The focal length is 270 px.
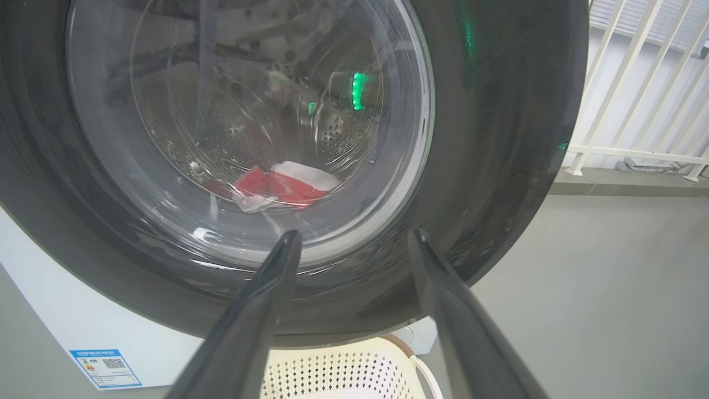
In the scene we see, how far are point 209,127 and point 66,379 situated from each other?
1.768ft

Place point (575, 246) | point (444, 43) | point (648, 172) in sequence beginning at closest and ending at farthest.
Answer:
point (444, 43) < point (575, 246) < point (648, 172)

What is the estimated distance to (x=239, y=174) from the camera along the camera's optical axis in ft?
1.21

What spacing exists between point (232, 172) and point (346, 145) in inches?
6.26

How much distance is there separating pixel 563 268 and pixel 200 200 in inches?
42.38

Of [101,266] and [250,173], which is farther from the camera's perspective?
[250,173]

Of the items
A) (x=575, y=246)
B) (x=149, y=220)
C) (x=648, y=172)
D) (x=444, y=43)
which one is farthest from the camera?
(x=648, y=172)

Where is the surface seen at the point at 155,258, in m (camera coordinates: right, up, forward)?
(-0.224, -0.050, 0.296)

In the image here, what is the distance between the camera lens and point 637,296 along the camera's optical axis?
2.625 ft

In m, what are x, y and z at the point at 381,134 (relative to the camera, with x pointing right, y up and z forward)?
(0.030, 0.093, 0.315)

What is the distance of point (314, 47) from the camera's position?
27.1 centimetres

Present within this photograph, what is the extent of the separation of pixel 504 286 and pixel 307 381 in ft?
2.06

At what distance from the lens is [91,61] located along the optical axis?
0.23m

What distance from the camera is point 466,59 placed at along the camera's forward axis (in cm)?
22.4

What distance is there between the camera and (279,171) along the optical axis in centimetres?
38.0

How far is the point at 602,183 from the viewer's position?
146.1 centimetres

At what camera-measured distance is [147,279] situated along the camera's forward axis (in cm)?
29.4

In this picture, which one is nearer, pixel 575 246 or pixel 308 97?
pixel 308 97

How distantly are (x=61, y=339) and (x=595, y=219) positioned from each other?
1.77m

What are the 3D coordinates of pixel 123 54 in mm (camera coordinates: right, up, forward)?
(-218, 151, 240)

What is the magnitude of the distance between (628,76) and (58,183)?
212.8cm

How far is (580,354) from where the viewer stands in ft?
2.02

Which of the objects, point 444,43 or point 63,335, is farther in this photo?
point 63,335
